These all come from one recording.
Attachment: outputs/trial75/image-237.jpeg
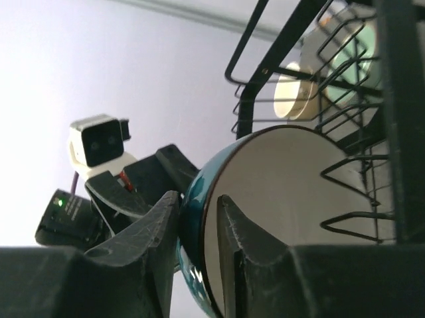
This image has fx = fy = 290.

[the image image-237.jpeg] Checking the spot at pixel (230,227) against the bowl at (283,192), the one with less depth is the spot at pixel (230,227).
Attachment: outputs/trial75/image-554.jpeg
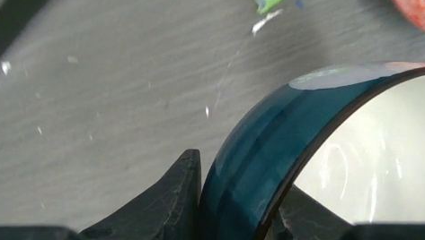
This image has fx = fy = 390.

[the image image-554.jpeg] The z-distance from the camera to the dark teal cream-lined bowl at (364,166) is 17 centimeters.
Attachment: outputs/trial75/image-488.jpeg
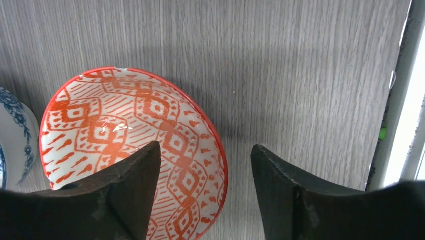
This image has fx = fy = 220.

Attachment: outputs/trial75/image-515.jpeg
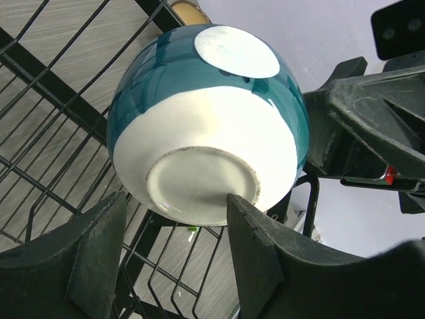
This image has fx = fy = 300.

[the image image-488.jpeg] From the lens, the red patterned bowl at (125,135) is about 16 centimeters away.
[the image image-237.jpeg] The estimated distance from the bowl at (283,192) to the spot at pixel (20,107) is 86 centimeters.
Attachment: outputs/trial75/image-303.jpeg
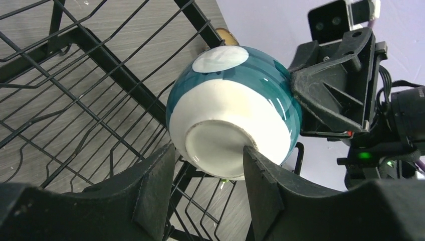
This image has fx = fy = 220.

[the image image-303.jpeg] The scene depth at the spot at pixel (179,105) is 15 centimeters.
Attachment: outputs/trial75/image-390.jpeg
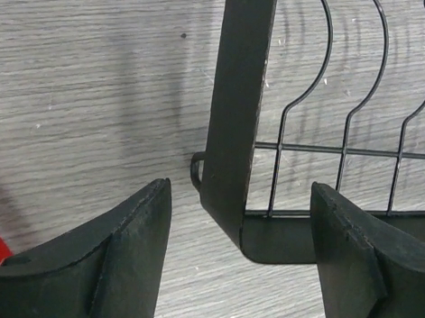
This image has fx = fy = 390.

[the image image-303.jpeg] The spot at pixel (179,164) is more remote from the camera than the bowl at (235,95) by 31 centimeters.
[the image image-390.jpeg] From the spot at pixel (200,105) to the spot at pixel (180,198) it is 5 centimeters.
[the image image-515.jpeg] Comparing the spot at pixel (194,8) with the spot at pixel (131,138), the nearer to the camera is the spot at pixel (131,138).
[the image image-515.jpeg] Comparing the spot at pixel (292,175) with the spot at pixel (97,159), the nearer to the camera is the spot at pixel (292,175).
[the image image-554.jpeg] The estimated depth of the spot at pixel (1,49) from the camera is 32 centimeters.
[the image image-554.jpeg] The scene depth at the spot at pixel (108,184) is 37 centimeters.
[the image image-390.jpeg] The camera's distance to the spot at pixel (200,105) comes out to 19 centimeters.
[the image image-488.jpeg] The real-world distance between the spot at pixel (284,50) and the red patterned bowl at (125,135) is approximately 13 centimeters.
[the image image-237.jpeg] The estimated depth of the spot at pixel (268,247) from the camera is 8 centimeters.
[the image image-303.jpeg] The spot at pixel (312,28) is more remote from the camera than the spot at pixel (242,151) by 11 centimeters.
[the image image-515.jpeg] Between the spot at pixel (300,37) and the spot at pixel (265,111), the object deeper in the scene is the spot at pixel (300,37).
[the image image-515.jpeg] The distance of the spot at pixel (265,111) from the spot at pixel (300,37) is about 51 centimeters.
